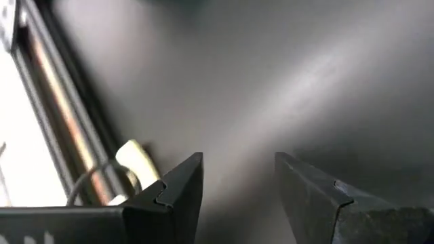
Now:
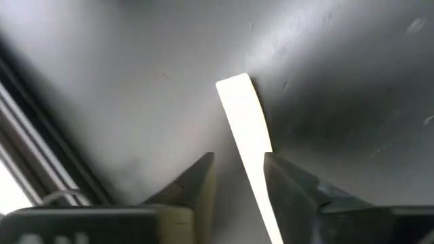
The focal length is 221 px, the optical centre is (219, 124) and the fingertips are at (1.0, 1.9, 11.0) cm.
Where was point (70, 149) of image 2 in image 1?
[110, 137]
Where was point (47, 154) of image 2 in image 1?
[92, 138]
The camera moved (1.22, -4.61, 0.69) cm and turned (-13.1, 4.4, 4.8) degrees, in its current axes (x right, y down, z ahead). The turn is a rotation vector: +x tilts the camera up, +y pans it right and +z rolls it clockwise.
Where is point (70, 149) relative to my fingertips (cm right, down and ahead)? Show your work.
In image 1: (110, 137)
Lens distortion: small
Without the rotation = (110, 137) rotated by (13.1, -4.4, -4.8) degrees = (86, 96)
Parallax in y = 96 - 149 = -53 px
Pixels from centre = 96 - 124 = -28 px
Depth = (focal length * move down - pixels from centre * move ahead) / parallax = (221 * (-4.61) - (-28) * 0.69) / (-53) = (-1018.81 - (-19.32)) / (-53) = -999.49 / (-53) = 18.9 cm
Right of the camera ≈ -12.9 cm
Down from the camera ≈ 2.2 cm
From the fingertips = (right, down, depth) - fingertips = (-12.9, 2.2, 18.9) - (1.0, 1.9, 11.0) = (-13.9, 0.3, 7.9) cm
Between the fingers? no
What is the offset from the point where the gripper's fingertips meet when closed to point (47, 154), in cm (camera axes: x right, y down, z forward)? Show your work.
In image 1: (92, 138)
Lens distortion: small
Without the rotation = (92, 138) rotated by (13.1, -4.4, -4.8) degrees = (67, 99)
Parallax in y = 99 - 154 = -55 px
Pixels from centre = 99 - 124 = -25 px
Depth = (focal length * move down - pixels from centre * move ahead) / parallax = (221 * (-4.61) - (-25) * 0.69) / (-55) = (-1018.81 - (-17.25)) / (-55) = -1001.56 / (-55) = 18.2 cm
Right of the camera ≈ -14.4 cm
Down from the camera ≈ 2.6 cm
From the fingertips = (right, down, depth) - fingertips = (-14.4, 2.6, 18.2) - (1.0, 1.9, 11.0) = (-15.4, 0.7, 7.2) cm
Between the fingers? no
